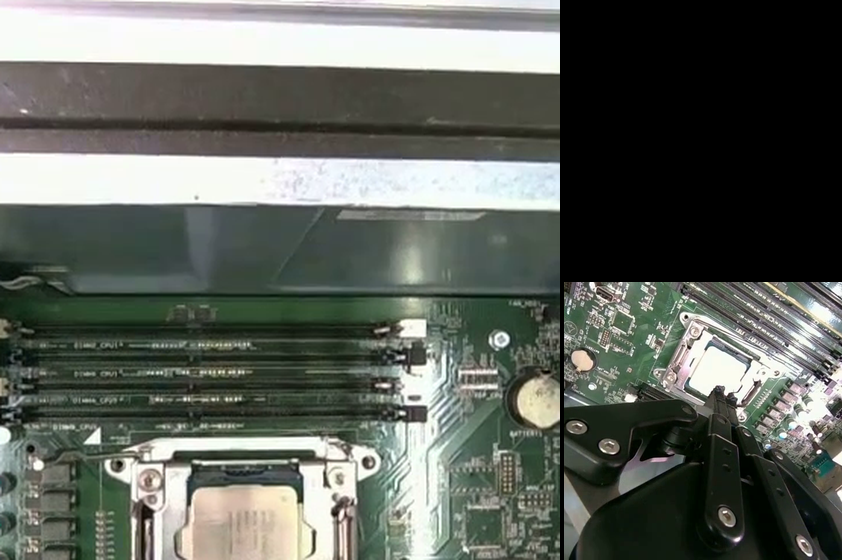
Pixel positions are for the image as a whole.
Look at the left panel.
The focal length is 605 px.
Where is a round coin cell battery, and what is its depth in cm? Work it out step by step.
Location: (537, 396)
Edges: (514, 378), (559, 422)
Apparent size = sqrt((559 - 514)^2 + (422 - 378)^2) = 63 px
Real size: about 2.3 cm
Depth = focal length * real size / apparent size = 605 * 2.3 / 63 = 22.1 cm
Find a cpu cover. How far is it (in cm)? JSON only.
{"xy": [153, 498], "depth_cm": 22.1}
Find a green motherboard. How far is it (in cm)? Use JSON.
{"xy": [462, 489], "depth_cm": 23.0}
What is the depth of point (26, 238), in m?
0.16
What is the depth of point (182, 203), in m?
0.08
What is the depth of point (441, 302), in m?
0.23
